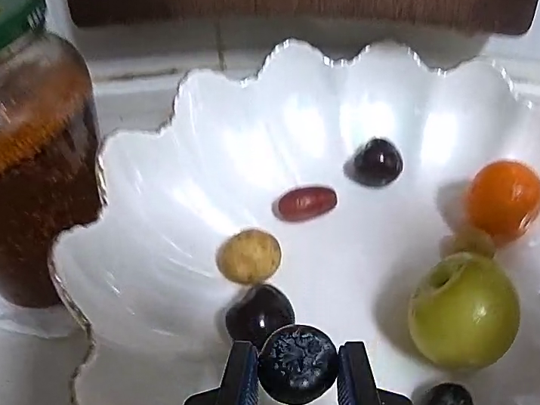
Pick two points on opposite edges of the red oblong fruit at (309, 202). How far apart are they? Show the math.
Physical size ≈ 3.5 cm
Endpoints: (273, 211), (336, 196)
Size in pixels = √((336 − 273)² + (211 − 196)²) = 65 px
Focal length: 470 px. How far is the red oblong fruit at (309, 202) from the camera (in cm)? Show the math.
Distance from the camera = focal length × physical size ÷ size in pixels = 470 × 3.5 ÷ 65 = 25.3 cm
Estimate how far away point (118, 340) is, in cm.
15.7
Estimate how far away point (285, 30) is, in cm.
26.9
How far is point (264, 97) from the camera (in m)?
0.252
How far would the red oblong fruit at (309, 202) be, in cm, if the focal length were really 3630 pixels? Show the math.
Distance from the camera = focal length × physical size ÷ size in pixels = 3630 × 3.5 ÷ 65 = 195.5 cm
